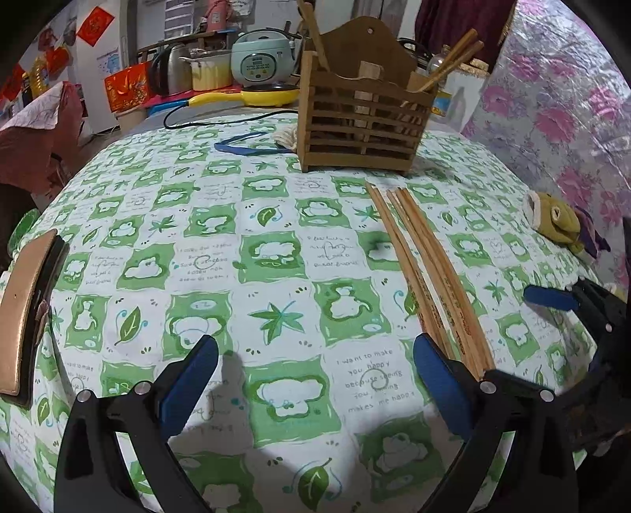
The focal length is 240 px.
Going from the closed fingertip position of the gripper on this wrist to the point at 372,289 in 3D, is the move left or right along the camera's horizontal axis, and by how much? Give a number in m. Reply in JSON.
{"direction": "right", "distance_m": 0.038}

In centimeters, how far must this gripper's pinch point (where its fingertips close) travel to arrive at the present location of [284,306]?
2.6

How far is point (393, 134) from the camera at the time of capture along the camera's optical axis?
0.24 meters

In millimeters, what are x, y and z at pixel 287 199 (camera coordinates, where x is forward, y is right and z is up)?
(215, -26, 64)

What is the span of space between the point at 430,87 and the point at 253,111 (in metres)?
0.40

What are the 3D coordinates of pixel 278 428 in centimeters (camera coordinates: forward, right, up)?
(9.8, -1.8, -7.7)

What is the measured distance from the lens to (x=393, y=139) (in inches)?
9.82

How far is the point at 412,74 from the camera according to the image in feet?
0.70

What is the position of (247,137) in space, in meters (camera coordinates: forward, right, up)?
(0.310, -0.101, 0.194)

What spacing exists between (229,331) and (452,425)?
120 mm

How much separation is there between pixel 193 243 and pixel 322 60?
0.656 ft

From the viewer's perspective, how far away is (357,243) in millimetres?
189

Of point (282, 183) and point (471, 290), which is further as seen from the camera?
point (282, 183)

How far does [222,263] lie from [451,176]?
0.34 meters

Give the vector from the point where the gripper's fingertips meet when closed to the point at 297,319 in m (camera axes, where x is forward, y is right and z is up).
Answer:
(0.009, -0.011, 0.005)

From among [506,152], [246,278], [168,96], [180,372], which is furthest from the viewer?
[168,96]

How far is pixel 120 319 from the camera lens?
0.12m

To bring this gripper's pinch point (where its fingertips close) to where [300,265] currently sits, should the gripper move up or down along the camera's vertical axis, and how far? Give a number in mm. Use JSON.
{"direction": "up", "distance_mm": 37}

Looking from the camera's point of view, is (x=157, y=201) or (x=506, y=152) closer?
(x=157, y=201)

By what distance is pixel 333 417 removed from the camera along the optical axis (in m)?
0.10

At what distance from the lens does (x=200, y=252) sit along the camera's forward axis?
163 millimetres

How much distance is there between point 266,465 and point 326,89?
28.7cm

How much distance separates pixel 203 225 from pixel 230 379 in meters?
0.13

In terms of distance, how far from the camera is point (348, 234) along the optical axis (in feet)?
0.64

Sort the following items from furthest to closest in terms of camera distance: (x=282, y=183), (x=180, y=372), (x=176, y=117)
(x=176, y=117)
(x=282, y=183)
(x=180, y=372)

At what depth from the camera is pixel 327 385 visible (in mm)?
116

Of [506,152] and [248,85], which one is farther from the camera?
[248,85]
